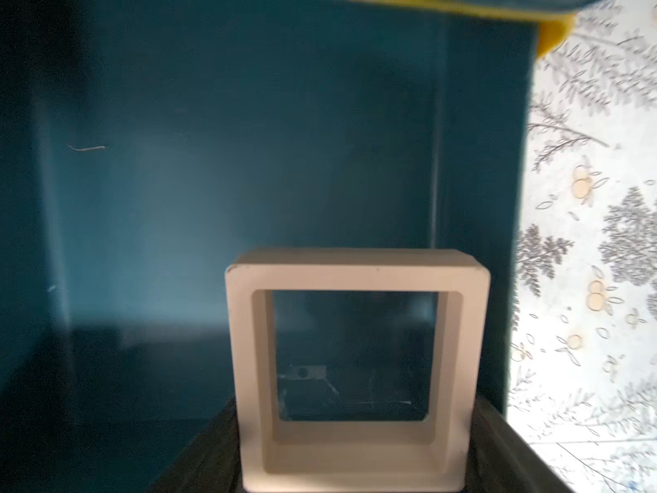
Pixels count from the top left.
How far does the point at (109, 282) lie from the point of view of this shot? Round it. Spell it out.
Fourteen centimetres

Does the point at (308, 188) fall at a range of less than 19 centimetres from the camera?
Yes

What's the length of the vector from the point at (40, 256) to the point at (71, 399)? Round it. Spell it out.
Six centimetres

